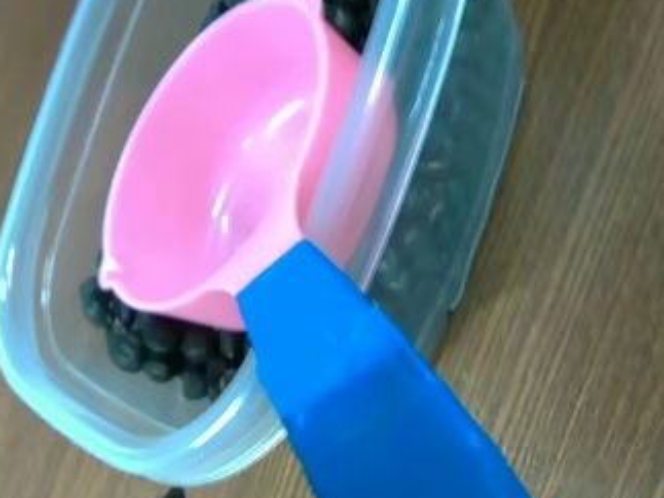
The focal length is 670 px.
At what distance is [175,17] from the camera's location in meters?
0.205

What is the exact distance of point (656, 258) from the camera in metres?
0.149

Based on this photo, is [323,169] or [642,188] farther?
[642,188]

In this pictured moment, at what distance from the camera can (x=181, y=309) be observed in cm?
13.5

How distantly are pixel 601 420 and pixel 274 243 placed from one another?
8.8cm

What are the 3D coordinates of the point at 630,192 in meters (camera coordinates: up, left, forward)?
(0.014, -0.074, 0.157)

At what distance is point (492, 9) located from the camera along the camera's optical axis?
0.520 ft

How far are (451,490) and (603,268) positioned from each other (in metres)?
0.100

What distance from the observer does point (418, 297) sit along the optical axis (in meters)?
0.158

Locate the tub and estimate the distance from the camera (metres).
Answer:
(33, 365), 0.172 metres

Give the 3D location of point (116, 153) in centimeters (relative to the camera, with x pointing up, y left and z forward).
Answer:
(2.7, 6.0, 20.2)

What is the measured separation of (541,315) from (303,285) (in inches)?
3.24

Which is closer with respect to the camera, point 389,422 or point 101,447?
point 389,422

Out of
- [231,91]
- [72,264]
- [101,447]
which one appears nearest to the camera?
[101,447]

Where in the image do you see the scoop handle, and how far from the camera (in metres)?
(393, 433), 0.083 metres

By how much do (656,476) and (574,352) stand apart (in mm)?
34

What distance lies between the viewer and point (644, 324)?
14.6cm

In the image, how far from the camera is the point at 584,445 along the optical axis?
0.148 m

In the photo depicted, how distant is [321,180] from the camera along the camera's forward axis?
118 mm
